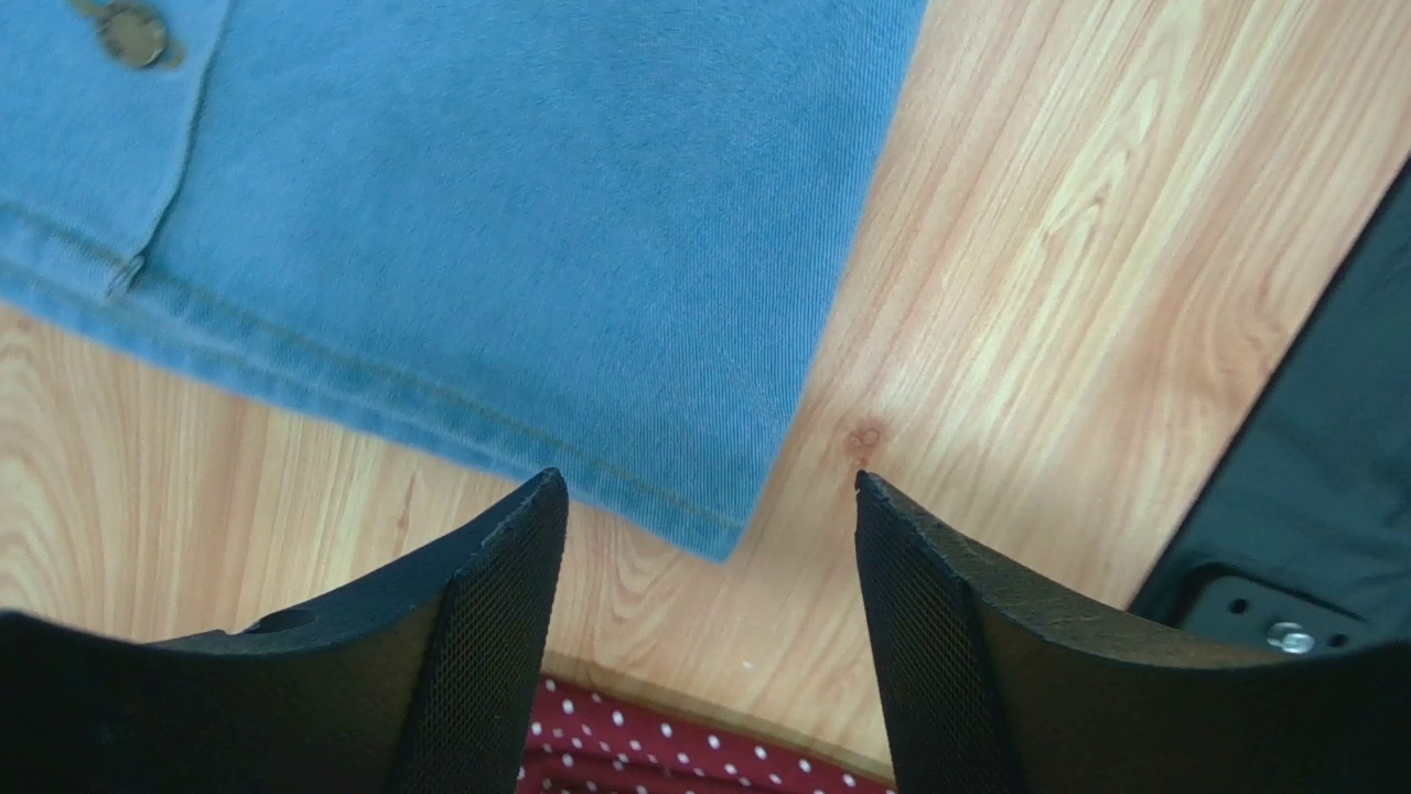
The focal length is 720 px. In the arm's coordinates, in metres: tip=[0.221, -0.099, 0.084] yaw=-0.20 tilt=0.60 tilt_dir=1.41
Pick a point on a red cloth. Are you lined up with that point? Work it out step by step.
Red cloth: at (604, 748)
Spot straight below the gripper: (721, 391)
Offset right in the image: about -0.039 m
Offset up in the image: about -0.126 m
Image right, in the arm's axes = (cos(yaw), sin(yaw)) = (cos(-0.20), sin(-0.20)) = (0.980, -0.199)
Image up, in the arm's axes = (-sin(yaw), cos(yaw)) = (0.199, 0.980)
Move = offset right * image right + offset up * image up = -0.039 * (0.980, -0.199) + (-0.126) * (0.199, 0.980) = (-0.063, -0.116) m
New position = tip + move = (0.221, -0.099) + (-0.063, -0.116) = (0.158, -0.215) m
Distance to move = sqrt((-0.063)^2 + (-0.116)^2) = 0.132 m
Lined up (within 0.02 m)? 0.132 >= 0.02, so no
